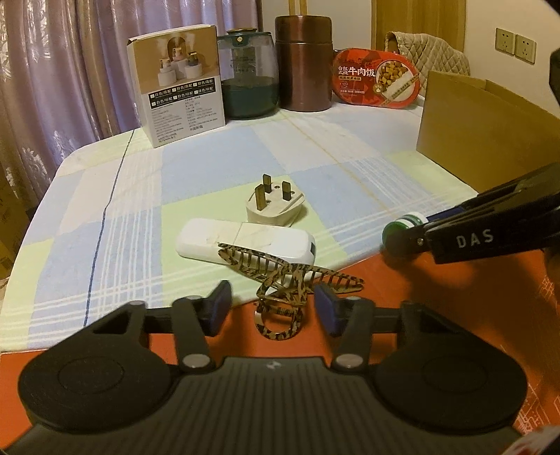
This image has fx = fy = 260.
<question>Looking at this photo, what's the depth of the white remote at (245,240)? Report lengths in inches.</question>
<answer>8.1 inches</answer>
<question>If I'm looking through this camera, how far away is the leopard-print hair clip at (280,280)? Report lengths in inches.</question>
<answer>7.1 inches</answer>
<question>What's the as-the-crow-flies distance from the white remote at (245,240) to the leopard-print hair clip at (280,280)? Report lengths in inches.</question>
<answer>1.8 inches</answer>
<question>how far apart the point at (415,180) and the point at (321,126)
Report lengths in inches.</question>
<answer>7.6 inches</answer>
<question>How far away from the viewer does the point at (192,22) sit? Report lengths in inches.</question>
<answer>36.8 inches</answer>
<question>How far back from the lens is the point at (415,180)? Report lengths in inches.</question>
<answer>11.5 inches</answer>
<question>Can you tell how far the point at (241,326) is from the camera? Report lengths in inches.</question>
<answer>6.7 inches</answer>
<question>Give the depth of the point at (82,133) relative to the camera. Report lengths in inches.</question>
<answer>41.0 inches</answer>
